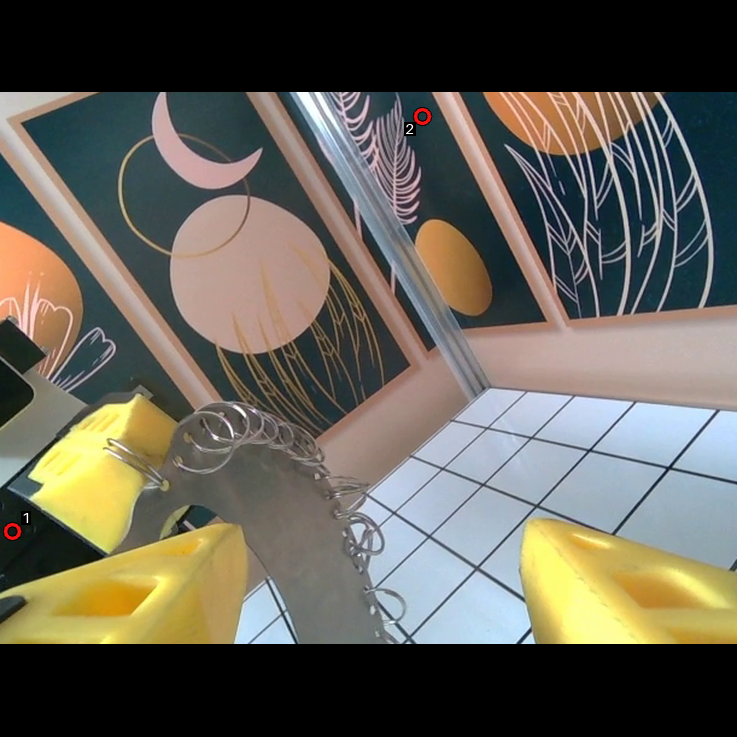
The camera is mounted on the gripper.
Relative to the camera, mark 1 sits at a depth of 19.2 cm.
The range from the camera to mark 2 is 64.3 cm.
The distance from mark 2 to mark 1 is 64.5 cm.
